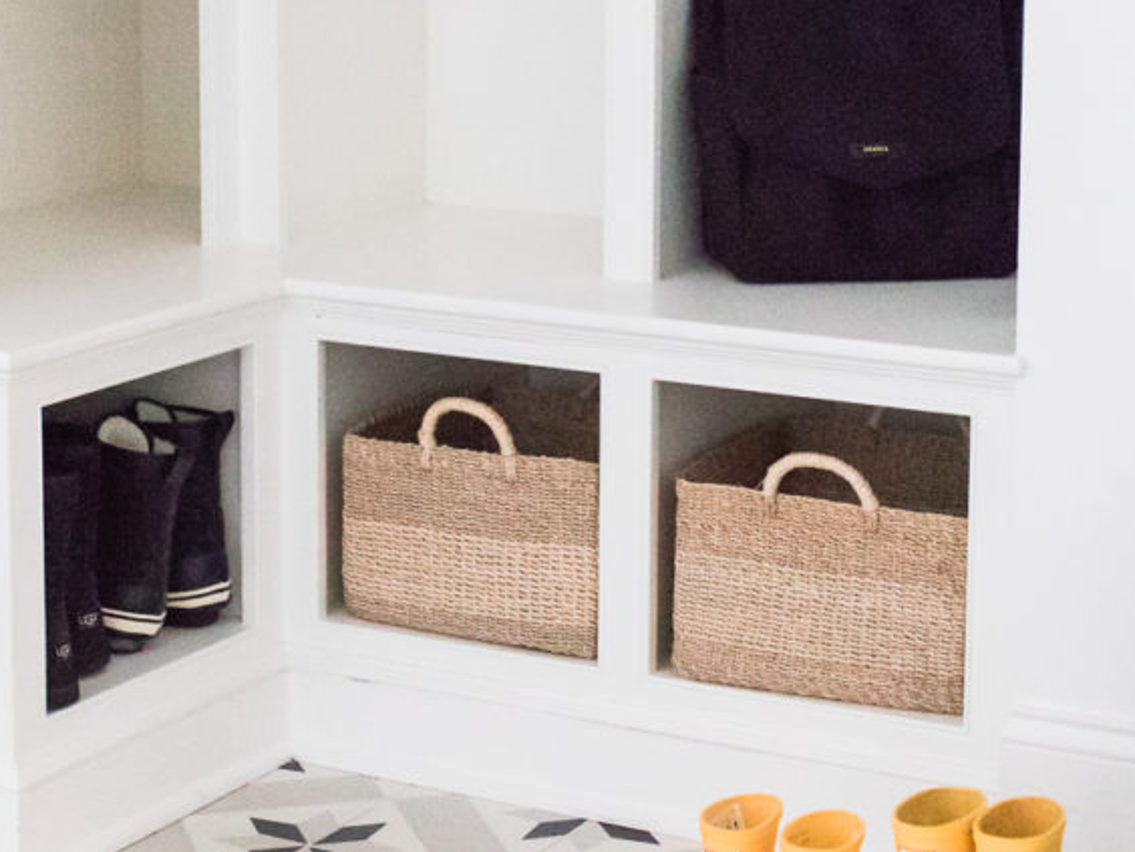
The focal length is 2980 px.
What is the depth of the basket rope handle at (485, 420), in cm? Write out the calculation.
Edges: (417, 440), (519, 461)
True size ≈ 11.4 cm
Size in the image = sqrt((519 - 417)^2 + (461 - 440)^2) = 104 px
Distance = focal length * true size / size in the image = 2980 * 11.4 / 104 = 326.7 cm
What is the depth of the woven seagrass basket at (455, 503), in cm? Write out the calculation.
Edges: (503, 382), (501, 645)
True size ≈ 28.7 cm
Size in the image = sqrt((503 - 501)^2 + (645 - 382)^2) = 263 px
Distance = focal length * true size / size in the image = 2980 * 28.7 / 263 = 325.2 cm
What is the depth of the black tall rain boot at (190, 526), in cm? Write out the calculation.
Edges: (176, 404), (210, 623)
True size ≈ 24.3 cm
Size in the image = sqrt((210 - 176)^2 + (623 - 404)^2) = 222 px
Distance = focal length * true size / size in the image = 2980 * 24.3 / 222 = 326.2 cm
